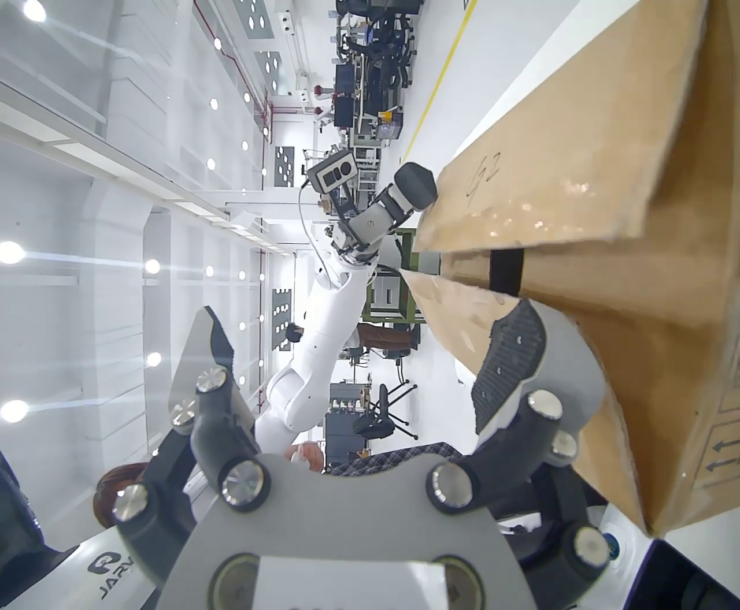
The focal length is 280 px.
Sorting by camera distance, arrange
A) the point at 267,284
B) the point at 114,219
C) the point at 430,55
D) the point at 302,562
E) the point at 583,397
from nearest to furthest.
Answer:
1. the point at 302,562
2. the point at 583,397
3. the point at 430,55
4. the point at 114,219
5. the point at 267,284

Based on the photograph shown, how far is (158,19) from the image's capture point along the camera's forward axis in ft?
11.413

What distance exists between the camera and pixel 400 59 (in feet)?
11.963

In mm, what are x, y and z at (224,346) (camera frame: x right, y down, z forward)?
(-49, 18, 102)

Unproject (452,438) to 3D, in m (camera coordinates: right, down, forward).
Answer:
(0.709, 1.052, 2.043)

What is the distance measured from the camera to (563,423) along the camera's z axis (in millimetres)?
71

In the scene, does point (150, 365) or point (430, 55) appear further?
point (150, 365)

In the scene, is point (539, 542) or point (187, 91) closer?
point (539, 542)

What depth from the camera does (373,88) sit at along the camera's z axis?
13.000 ft

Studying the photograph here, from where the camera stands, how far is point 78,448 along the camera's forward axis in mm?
3281

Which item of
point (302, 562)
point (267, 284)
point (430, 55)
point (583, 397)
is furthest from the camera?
point (267, 284)

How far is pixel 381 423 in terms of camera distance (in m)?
3.363

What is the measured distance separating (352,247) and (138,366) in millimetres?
5027

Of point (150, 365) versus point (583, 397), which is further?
point (150, 365)

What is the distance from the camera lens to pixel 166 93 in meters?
3.845

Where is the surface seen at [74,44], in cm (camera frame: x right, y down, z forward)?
(-313.6, -285.0, 265.2)

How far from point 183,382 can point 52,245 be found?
4.517 m

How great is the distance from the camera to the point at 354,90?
4.099 meters

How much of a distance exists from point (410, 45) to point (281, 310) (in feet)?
17.884

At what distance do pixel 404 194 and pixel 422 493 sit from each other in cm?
33.4

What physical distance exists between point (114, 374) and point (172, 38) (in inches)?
194.48

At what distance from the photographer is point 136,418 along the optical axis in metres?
4.011

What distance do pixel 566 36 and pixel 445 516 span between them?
535 millimetres
